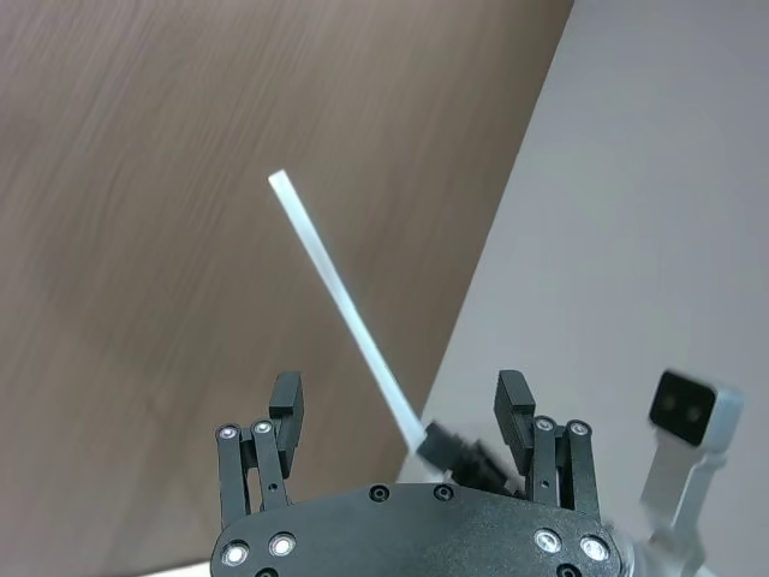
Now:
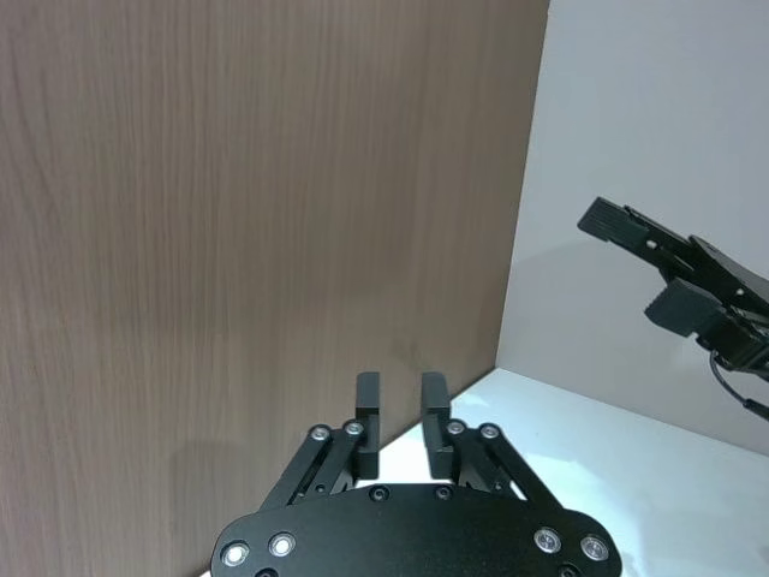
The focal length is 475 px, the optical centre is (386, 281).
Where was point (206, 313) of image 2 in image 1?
[189, 354]
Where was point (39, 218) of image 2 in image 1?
[115, 255]
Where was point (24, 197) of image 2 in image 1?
[113, 241]
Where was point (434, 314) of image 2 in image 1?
[372, 432]
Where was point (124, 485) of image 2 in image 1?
[82, 460]
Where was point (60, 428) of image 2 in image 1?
[63, 395]
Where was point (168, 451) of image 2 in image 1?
[122, 449]
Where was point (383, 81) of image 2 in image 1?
[371, 236]
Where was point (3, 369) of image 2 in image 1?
[52, 340]
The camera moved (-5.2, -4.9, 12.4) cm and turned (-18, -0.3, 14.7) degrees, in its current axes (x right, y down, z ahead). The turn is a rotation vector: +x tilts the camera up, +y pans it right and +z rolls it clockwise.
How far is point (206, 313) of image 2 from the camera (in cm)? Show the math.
Same point in image 1: (189, 354)
Lens distortion: small
With the camera's turn undone = (189, 354) rotated by (18, 0.3, -14.7) degrees = (200, 252)
Disparity in y = 252 - 313 = -61 px
Pixels from centre = 252 - 281 = -29 px
Depth = (focal length · move down - pixels from centre · move ahead) / disparity = (475 · (-4.9) - (-29) · 12.4) / (-61) = (-2327.5 - (-359.6)) / (-61) = -1967.9 / (-61) = 32.3 cm
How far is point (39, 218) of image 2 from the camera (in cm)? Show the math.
Same point in image 1: (115, 255)
Lens distortion: small
With the camera's turn undone = (115, 255) rotated by (18, 0.3, -14.7) degrees = (89, 175)
Disparity in x = 89 - 39 = 50 px
Pixels from centre = 89 - 386 = -297 px
Depth = (focal length · move right - pixels from centre · move ahead) / disparity = (475 · (-5.2) - (-297) · 12.4) / 50 = (-2470 - (-3682.8)) / 50 = 1212.8 / 50 = 24.3 cm
